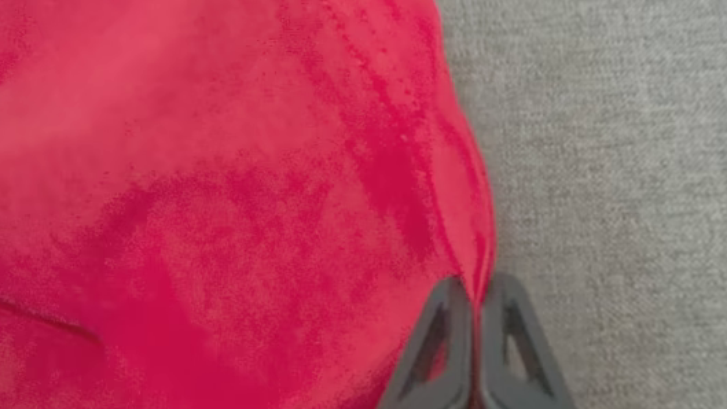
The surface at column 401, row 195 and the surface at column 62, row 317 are 6.5 cm apart.
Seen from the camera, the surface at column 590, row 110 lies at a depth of 13.5 cm.
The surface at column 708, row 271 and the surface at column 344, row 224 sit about 6.8 cm from each other.
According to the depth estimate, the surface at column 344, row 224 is 13.0 cm from the camera.
